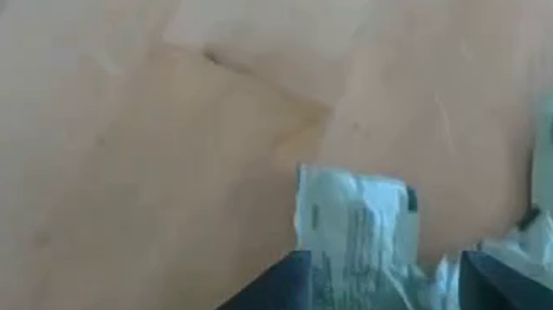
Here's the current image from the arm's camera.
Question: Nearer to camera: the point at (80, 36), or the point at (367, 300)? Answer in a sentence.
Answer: Comparing the point at (80, 36) and the point at (367, 300), the smaller distance from the camera belongs to the point at (367, 300).

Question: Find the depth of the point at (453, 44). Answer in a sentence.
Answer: In camera coordinates, the point at (453, 44) has a depth of 139 mm.

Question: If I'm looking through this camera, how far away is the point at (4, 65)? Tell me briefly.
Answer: The depth of the point at (4, 65) is 129 mm.

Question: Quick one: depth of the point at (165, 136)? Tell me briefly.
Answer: The scene depth at the point at (165, 136) is 127 mm.

